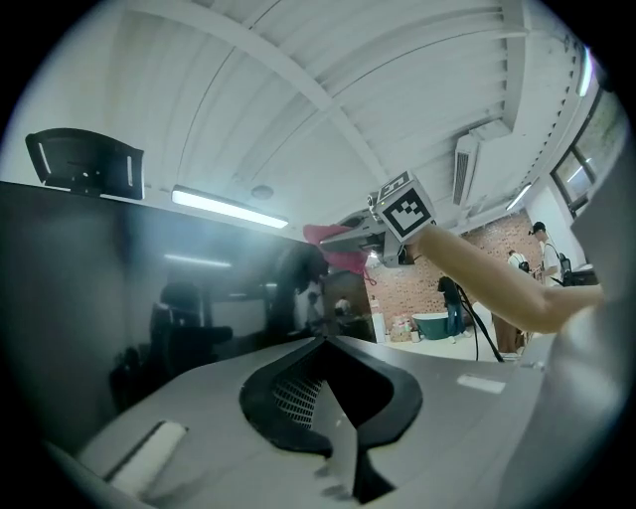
### Let me know the depth of pixel column 372, row 122. Give it in centimeters. Reply in plain English.
Along the camera's viewing axis, pixel column 372, row 122 is 97.3 centimeters out.

### What's the camera's distance to pixel column 367, row 195, in centimeters? Reply in plain English.
Pixel column 367, row 195 has a depth from the camera of 195.8 centimeters.

### Please estimate how far pixel column 367, row 195 lies from pixel column 328, row 204. Give it in centimeters. Reply in plain English.
Pixel column 328, row 204 lies at a distance from pixel column 367, row 195 of about 55.9 centimeters.

### From the camera's point of view, which is nearer: pixel column 411, row 176 or pixel column 328, row 204? Reply in plain English.
Between pixel column 411, row 176 and pixel column 328, row 204, the one more in the foreground is pixel column 411, row 176.

### How far back is pixel column 305, row 131 relative to pixel column 381, row 230, as seen by the camera, in centimeters? Reply in plain English.
Subtracting the depth of pixel column 381, row 230 from that of pixel column 305, row 131 gives 79.3 centimeters.

### How far does pixel column 314, row 173 lie from the point of view of this shot, in centimeters? Reply in plain English.
The range from the camera to pixel column 314, row 173 is 147.0 centimeters.

